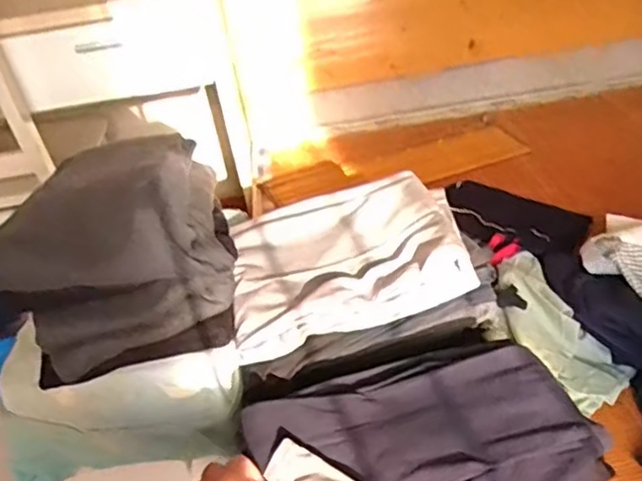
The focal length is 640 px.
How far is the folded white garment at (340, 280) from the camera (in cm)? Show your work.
Opposite edges: (234, 302), (460, 231)
Real size ≈ 35.0 cm
Size in the image = √((460 − 234)² + (302 − 231)²) = 237 px
Depth = focal length × real size / size in the image = 640 × 35.0 / 237 = 94.5 cm
